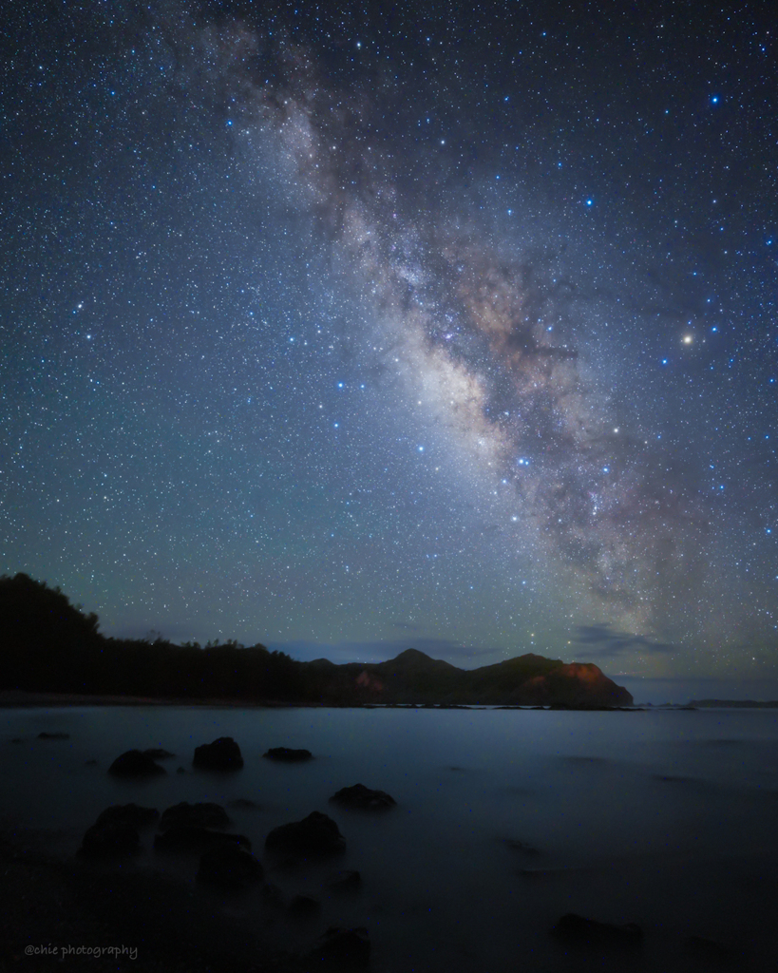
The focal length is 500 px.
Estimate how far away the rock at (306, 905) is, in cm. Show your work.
Endpoints: (287, 906), (320, 906)
Real size ≈ 35.7 cm
Apparent size = 320 - 287 = 33 px
Distance = focal length * real size / apparent size = 500 * 35.7 / 33 = 540.9 cm
